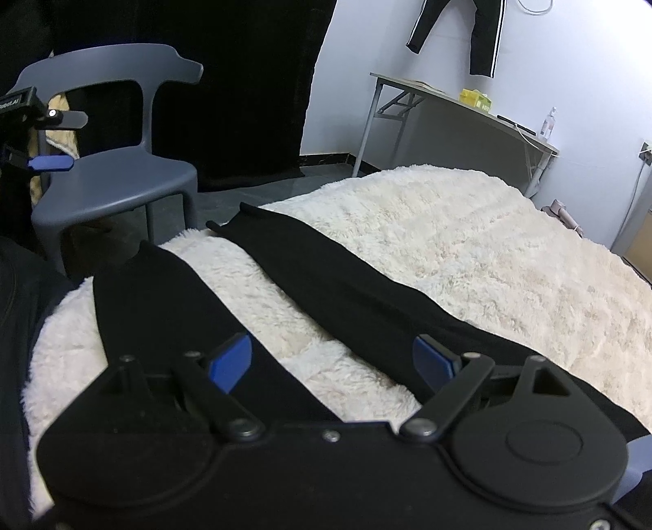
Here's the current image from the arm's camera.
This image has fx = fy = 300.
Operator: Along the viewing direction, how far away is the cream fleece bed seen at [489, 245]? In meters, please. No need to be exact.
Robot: Around 0.5 m.
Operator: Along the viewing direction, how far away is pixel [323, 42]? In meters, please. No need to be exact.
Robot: Around 1.4 m.
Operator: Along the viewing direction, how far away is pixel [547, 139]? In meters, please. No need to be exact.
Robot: Around 1.2 m.
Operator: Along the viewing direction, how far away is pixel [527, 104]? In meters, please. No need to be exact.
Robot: Around 1.2 m.
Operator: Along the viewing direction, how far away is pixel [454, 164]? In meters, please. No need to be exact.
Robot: Around 1.6 m.
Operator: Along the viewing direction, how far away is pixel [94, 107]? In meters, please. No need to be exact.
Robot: Around 0.6 m.
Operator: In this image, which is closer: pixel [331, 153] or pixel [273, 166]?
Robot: Pretty sure it's pixel [273, 166].
